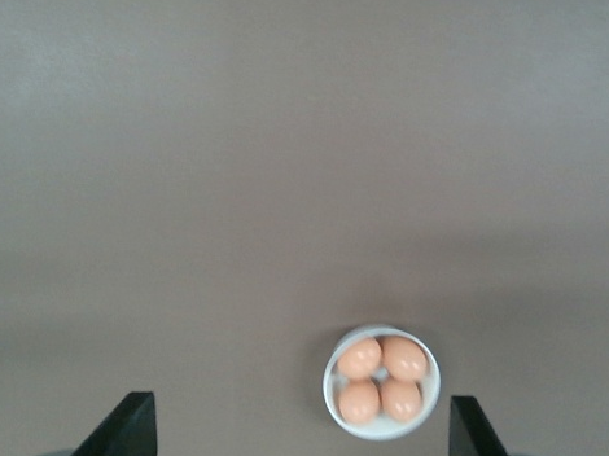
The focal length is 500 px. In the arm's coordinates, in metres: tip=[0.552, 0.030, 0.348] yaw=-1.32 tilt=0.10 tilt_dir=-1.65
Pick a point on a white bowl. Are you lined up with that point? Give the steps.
White bowl: at (381, 429)
Going straight down, the gripper lands at: (292, 231)
Gap right in the image ≈ 0.084 m
Gap up in the image ≈ -0.202 m
Image right, in the arm's axes = (cos(yaw), sin(yaw)) = (cos(-1.32), sin(-1.32)) = (0.248, -0.969)
Image up, in the arm's axes = (-sin(yaw), cos(yaw)) = (0.969, 0.248)
Move = gap right · image right + gap up · image up = 0.084 · (0.248, -0.969) + (-0.202) · (0.969, 0.248) = (-0.175, -0.131) m
New position = tip + move = (0.552, 0.030) + (-0.175, -0.131) = (0.377, -0.101) m
Length of the move = √((-0.175)² + (-0.131)²) = 0.219 m
Lined up (within 0.02 m)? 0.219 ≥ 0.02, so no
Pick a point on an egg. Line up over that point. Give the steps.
Egg: at (404, 358)
Going straight down, the gripper lands at: (292, 231)
Gap right in the image ≈ 0.106 m
Gap up in the image ≈ -0.124 m
Image right, in the arm's axes = (cos(yaw), sin(yaw)) = (cos(-1.32), sin(-1.32)) = (0.248, -0.969)
Image up, in the arm's axes = (-sin(yaw), cos(yaw)) = (0.969, 0.248)
Move = gap right · image right + gap up · image up = 0.106 · (0.248, -0.969) + (-0.124) · (0.969, 0.248) = (-0.094, -0.133) m
New position = tip + move = (0.552, 0.030) + (-0.094, -0.133) = (0.458, -0.103) m
Length of the move = √((-0.094)² + (-0.133)²) = 0.163 m
Lined up before the move (within 0.02 m)? 0.163 ≥ 0.02, so no
